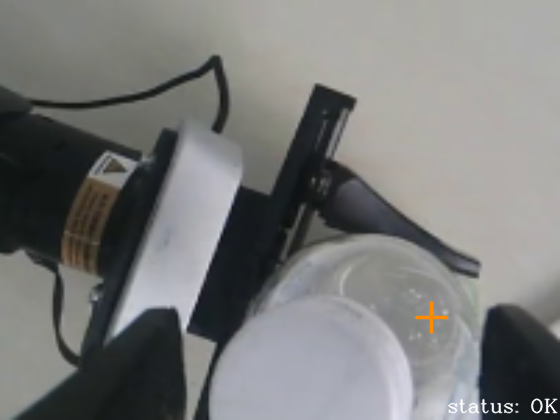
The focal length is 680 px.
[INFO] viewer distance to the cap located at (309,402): 13 centimetres
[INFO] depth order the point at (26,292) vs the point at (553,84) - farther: the point at (26,292)
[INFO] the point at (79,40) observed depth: 41 centimetres
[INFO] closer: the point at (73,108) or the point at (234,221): the point at (234,221)
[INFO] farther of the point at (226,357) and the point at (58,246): the point at (58,246)
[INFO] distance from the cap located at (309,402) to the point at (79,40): 33 centimetres
